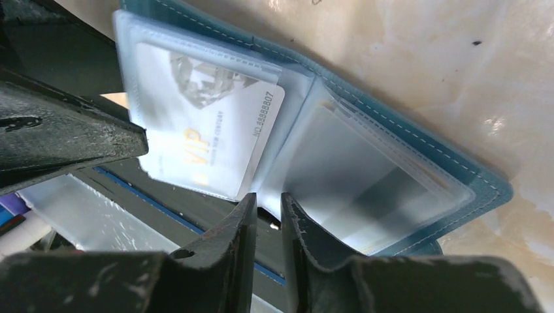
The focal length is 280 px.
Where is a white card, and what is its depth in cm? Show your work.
Pixel: (208, 107)
Edges: (137, 107), (264, 146)
Size in the image = √((264 − 137)² + (146 − 107)²) = 133 px
Physical size ≈ 5.8 cm
Distance from the camera = focal length × physical size / size in the image = 280 × 5.8 / 133 = 12.2 cm
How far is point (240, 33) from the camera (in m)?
0.105
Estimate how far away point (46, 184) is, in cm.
45.3
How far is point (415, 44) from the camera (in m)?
0.083
